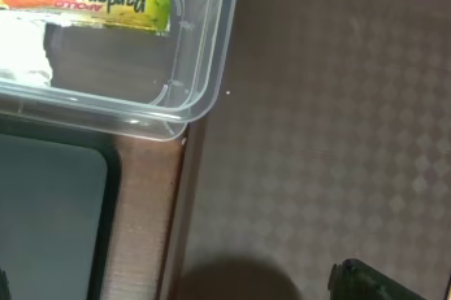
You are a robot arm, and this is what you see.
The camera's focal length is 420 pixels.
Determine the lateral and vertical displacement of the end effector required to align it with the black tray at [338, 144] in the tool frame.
right: 13.6 cm, then down: 8.1 cm
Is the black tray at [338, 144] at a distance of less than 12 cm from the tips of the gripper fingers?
nope
